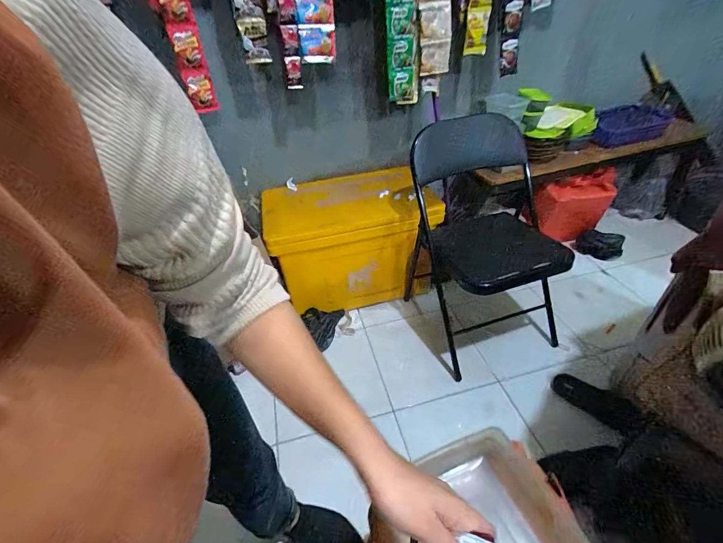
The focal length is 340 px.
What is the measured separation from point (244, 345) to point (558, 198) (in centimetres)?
169.7

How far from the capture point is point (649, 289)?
1.512 metres

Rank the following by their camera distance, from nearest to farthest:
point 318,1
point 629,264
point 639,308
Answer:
1. point 318,1
2. point 639,308
3. point 629,264

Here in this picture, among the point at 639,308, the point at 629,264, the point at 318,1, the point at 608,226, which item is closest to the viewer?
the point at 318,1

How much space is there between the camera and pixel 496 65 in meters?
1.413

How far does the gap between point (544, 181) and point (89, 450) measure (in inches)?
69.54

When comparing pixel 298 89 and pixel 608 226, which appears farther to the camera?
pixel 608 226

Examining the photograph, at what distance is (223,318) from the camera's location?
1.068ft

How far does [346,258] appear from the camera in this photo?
1.409m

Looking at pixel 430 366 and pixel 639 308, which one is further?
pixel 639 308

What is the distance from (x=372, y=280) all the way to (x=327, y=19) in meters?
0.967

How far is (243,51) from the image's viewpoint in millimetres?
1196

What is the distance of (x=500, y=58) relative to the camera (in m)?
1.355

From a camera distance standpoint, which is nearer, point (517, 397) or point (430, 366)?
point (517, 397)

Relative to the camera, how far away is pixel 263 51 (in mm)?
1172

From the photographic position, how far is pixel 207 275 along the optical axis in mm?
282

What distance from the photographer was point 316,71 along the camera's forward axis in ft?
4.113

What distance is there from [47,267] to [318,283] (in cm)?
131.8

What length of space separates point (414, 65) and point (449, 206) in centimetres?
64.6

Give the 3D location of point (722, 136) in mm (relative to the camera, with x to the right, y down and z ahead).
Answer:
(1836, -686, 1741)

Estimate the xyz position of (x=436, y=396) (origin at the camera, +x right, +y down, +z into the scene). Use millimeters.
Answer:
(269, 451, 1235)

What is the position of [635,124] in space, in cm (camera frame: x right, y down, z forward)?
(126.2, -67.7, 158.1)

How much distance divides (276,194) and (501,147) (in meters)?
0.969
